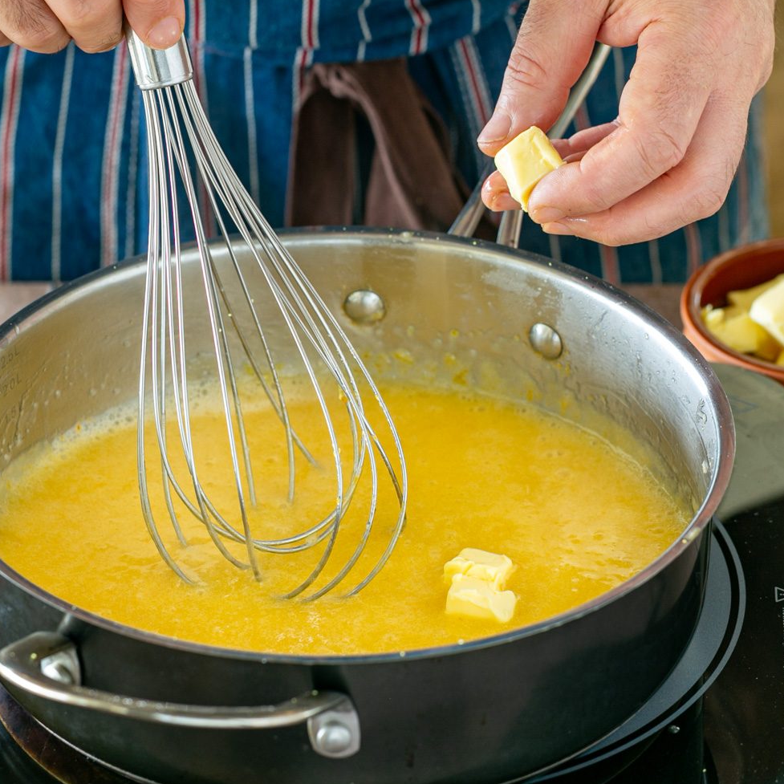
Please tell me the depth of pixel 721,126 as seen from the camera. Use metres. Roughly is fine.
approx. 0.78 m

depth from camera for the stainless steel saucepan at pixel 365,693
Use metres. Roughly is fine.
approx. 0.65 m

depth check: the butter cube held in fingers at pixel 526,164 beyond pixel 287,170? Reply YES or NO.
NO

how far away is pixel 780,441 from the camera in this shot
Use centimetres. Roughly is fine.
approx. 85 cm

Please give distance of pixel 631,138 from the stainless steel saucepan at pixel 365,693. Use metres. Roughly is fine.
approx. 0.24 m

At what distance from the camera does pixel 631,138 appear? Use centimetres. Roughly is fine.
approx. 75 cm

